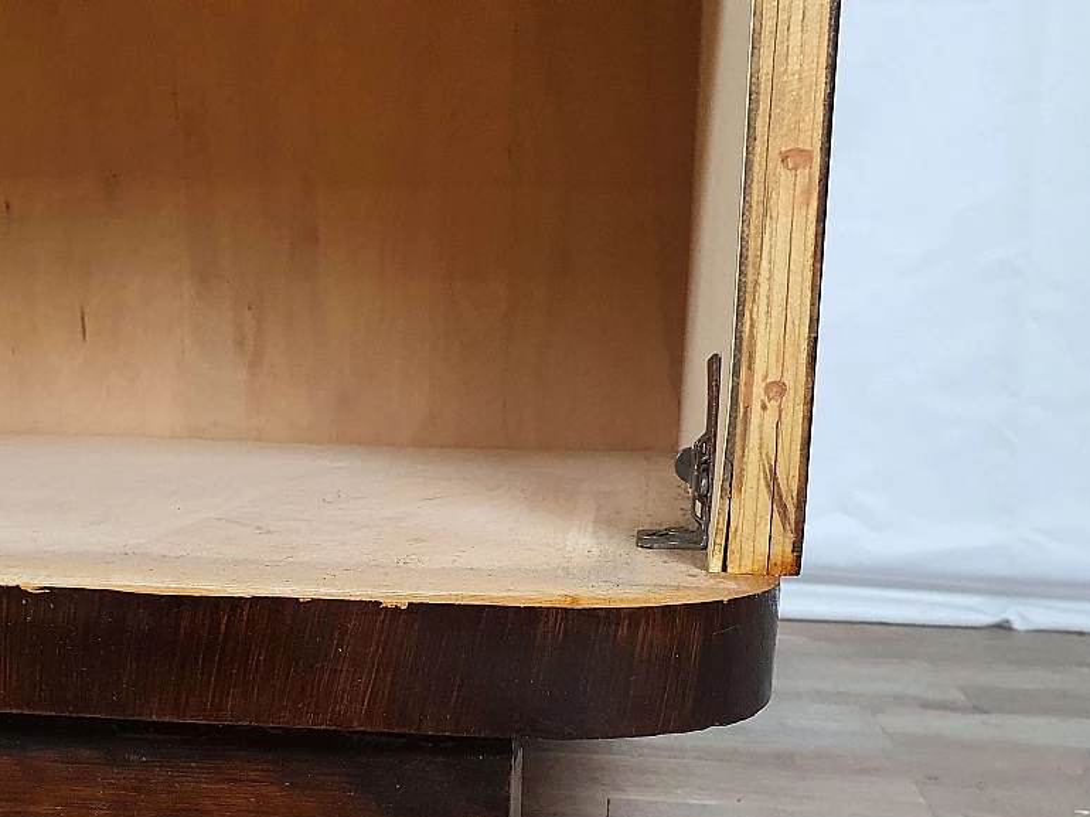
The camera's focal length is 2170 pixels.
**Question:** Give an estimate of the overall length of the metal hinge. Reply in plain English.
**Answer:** In real life, the metal hinge is about 5.1 centimetres long.

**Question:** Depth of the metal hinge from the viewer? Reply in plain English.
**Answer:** Relative to the camera, the metal hinge sits at a depth of 58.6 centimetres.

